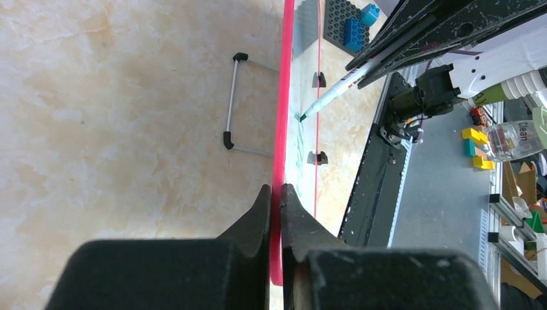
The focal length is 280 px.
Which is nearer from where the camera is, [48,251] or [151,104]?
[48,251]

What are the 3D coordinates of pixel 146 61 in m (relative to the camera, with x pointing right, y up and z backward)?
(-0.172, 0.122, -0.359)

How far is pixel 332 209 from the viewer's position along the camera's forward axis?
485mm

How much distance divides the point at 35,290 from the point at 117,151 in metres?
0.150

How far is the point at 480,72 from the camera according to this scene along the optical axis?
470 millimetres

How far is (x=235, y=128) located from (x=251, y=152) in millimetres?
43

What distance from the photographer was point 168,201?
34.0 centimetres

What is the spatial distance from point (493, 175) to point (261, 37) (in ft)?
2.848

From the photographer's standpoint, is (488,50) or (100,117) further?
(488,50)

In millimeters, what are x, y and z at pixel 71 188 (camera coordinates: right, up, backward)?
(-217, -35, -289)

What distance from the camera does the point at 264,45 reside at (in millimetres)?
476

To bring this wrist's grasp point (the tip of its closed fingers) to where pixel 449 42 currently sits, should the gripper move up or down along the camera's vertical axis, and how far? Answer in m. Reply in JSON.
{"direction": "up", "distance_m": 0.092}

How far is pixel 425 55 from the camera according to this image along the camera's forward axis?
0.724ft

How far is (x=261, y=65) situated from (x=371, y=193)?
0.319 metres

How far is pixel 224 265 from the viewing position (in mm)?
33

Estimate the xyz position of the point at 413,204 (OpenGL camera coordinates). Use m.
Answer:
(0.298, -0.109, -0.612)

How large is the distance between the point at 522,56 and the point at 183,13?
1.698ft

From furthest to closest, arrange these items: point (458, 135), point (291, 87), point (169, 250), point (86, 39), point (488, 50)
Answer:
point (458, 135), point (488, 50), point (86, 39), point (291, 87), point (169, 250)

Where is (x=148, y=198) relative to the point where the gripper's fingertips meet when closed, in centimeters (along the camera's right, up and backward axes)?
(-15.4, -3.2, -17.9)

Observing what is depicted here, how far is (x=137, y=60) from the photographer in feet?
1.160

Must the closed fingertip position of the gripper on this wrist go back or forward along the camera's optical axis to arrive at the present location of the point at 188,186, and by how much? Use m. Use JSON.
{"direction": "forward", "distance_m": 0.208}

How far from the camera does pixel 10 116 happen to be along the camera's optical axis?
275 millimetres

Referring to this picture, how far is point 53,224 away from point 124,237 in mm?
66

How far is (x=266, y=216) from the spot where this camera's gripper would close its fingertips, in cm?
5.1

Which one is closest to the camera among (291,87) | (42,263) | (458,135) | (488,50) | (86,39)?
(291,87)

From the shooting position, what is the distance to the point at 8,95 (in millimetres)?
277

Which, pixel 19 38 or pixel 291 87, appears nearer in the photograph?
pixel 291 87
